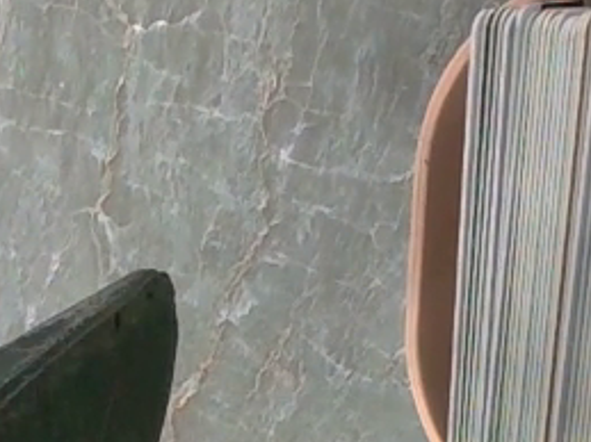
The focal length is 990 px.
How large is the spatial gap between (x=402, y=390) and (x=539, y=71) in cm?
11.6

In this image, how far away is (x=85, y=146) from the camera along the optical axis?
273mm

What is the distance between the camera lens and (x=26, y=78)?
0.281 meters

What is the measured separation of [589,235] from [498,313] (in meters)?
0.019

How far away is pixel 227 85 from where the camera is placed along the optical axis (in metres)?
0.239

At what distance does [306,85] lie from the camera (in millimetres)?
225

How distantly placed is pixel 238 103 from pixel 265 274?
0.137 feet

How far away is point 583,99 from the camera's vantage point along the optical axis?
0.126 m

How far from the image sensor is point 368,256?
22.5 centimetres

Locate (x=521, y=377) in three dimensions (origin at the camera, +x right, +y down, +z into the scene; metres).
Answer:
(0.033, 0.022, 0.140)

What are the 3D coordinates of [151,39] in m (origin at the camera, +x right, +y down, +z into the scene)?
(-0.034, -0.045, 0.250)

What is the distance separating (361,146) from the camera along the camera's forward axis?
0.220m

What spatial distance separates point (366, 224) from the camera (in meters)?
0.224

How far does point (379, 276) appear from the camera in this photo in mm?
225

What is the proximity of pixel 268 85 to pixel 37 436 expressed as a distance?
5.47 inches

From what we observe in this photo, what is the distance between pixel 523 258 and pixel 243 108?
11.6 cm

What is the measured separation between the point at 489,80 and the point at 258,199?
0.114 metres

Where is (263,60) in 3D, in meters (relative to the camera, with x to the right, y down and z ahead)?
(-0.007, -0.037, 0.231)
